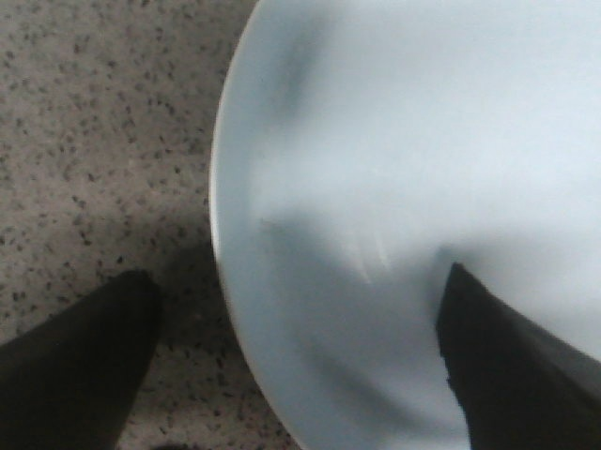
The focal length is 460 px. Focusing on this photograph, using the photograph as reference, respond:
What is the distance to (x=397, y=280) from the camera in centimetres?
12.6

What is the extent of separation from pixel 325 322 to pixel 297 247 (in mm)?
22

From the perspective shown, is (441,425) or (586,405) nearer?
(586,405)

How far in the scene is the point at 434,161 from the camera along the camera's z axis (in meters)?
0.126

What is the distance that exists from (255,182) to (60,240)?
0.182 feet

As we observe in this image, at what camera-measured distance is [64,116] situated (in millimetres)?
125

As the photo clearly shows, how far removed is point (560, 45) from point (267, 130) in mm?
84

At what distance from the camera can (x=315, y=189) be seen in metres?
0.125

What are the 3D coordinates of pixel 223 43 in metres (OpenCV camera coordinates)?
(-0.021, -0.044, 0.126)

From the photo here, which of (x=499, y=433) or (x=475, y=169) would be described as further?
(x=475, y=169)

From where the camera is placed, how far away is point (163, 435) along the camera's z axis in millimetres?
125

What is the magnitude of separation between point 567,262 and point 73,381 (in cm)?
12.3

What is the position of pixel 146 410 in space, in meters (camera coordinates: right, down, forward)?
(-0.042, 0.056, 0.125)

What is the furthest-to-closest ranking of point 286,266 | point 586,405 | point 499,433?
1. point 286,266
2. point 499,433
3. point 586,405

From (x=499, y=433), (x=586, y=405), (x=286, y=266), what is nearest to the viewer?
(x=586, y=405)

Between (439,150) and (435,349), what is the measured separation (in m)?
0.054

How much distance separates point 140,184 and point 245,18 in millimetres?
53

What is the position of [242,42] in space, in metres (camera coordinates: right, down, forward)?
(-0.015, -0.040, 0.115)

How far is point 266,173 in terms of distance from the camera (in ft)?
0.394

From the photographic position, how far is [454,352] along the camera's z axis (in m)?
0.109

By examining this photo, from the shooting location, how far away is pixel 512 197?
12.7 cm

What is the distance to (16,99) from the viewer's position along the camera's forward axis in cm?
12.4

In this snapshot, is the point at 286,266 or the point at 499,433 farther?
the point at 286,266
